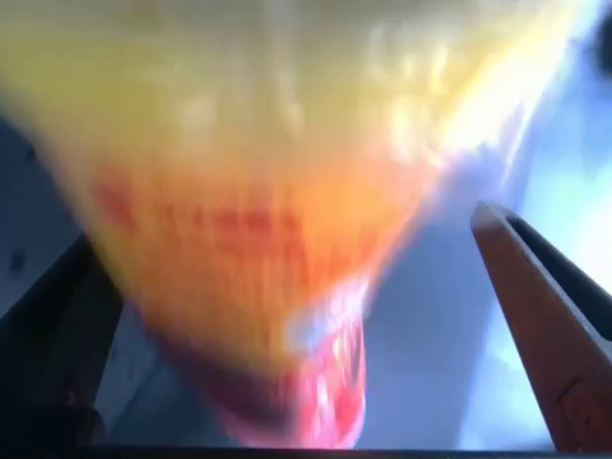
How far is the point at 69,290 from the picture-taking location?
8.2cm

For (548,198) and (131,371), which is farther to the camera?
(548,198)

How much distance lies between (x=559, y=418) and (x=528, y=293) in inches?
1.05

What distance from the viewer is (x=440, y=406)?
206mm

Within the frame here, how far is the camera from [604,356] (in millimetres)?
77

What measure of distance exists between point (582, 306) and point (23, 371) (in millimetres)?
107

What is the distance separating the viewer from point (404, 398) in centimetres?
20.8

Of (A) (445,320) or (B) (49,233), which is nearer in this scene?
(B) (49,233)

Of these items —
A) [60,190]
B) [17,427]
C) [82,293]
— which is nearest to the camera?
[17,427]

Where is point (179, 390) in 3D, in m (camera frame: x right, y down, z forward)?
(-0.064, 0.081, 0.204)

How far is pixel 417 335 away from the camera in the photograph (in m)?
0.229

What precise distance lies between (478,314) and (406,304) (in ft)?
0.132

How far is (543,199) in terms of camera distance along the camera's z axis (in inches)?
11.12

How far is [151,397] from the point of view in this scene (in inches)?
7.84

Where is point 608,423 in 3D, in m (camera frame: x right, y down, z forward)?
(0.053, 0.034, 0.076)

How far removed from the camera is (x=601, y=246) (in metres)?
0.268

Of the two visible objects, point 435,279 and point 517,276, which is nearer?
point 517,276

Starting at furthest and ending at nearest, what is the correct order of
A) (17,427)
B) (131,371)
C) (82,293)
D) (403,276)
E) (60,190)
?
(403,276)
(131,371)
(60,190)
(82,293)
(17,427)

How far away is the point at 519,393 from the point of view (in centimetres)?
21.1

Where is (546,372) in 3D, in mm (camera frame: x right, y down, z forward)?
(52, 31, 93)

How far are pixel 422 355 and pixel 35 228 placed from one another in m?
0.188

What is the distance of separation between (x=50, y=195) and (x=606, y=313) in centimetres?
14.5
